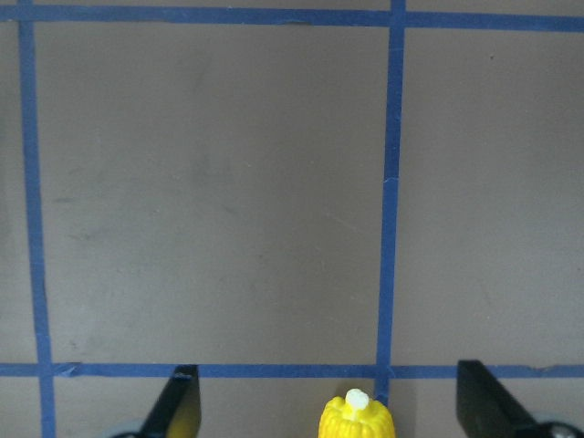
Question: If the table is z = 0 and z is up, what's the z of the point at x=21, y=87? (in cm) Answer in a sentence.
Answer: It's 0.0 centimetres up.

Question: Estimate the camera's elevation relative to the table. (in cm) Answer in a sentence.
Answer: The camera is at 28.3 centimetres.

